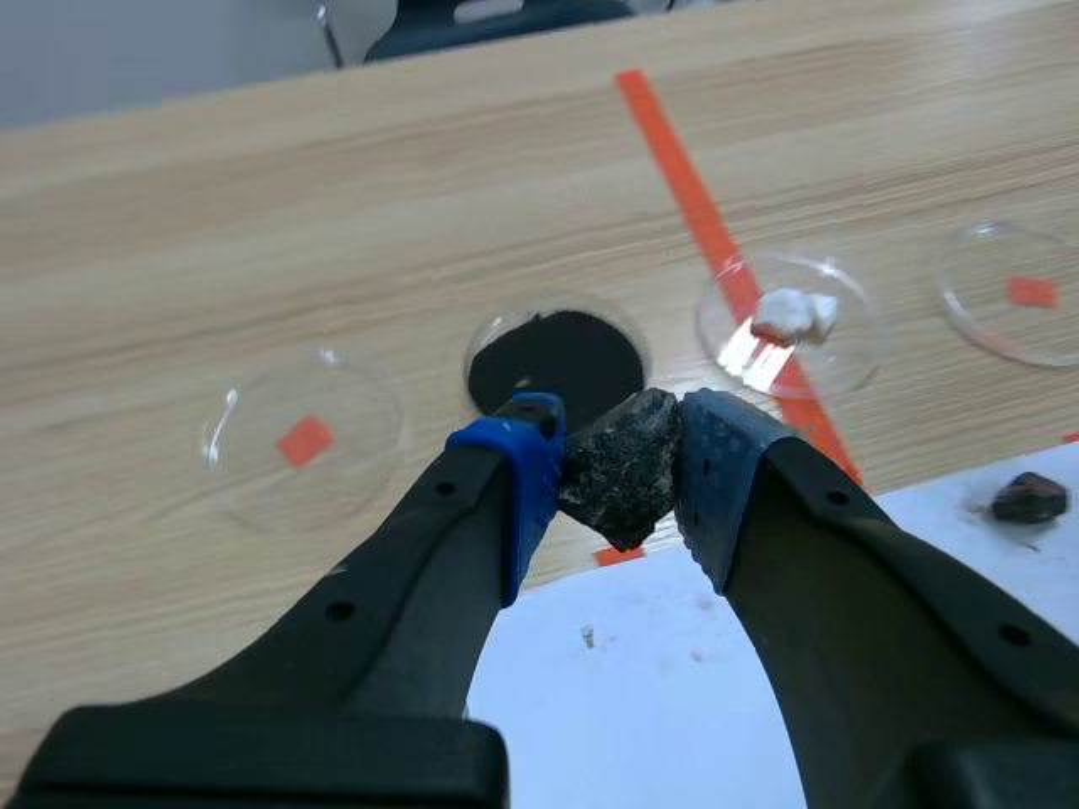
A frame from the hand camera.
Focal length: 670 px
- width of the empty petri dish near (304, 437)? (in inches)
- 3.5 inches
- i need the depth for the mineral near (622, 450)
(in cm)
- 14.0 centimetres
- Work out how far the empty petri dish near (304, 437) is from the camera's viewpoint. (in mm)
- 306 millimetres
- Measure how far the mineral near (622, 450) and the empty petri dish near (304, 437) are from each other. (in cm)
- 20.9 centimetres
